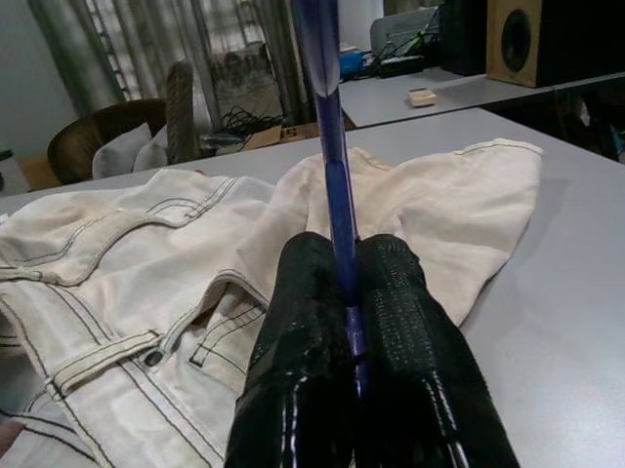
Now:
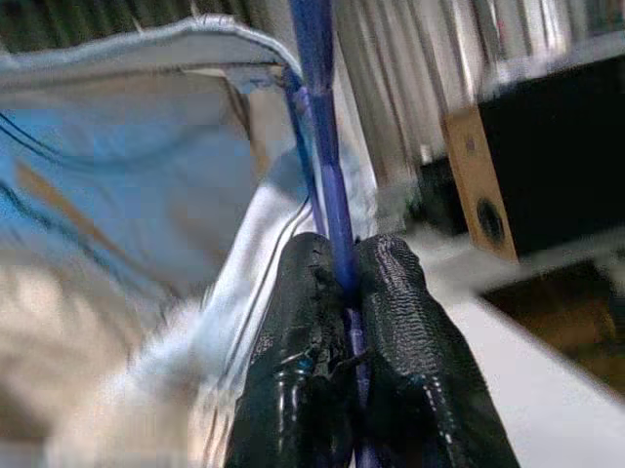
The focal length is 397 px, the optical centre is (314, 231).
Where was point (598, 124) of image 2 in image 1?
out of view
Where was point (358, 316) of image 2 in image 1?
on the gripper
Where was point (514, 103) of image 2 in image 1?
out of view
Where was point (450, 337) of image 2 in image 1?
on the gripper
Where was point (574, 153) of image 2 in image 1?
out of view
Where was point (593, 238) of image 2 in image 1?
out of view
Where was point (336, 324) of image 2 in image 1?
on the gripper
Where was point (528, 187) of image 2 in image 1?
out of view
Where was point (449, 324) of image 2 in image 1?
on the gripper
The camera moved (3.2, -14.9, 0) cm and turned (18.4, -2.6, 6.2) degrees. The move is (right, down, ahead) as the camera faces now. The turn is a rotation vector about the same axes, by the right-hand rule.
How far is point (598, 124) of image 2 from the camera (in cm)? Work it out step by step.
Same point in image 1: out of view, so can't triangulate
Depth by eye ~ 81.7 cm
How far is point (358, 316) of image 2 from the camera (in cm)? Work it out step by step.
Same point in image 1: it moves with the camera, so can't triangulate
Depth by eye ~ 7.4 cm
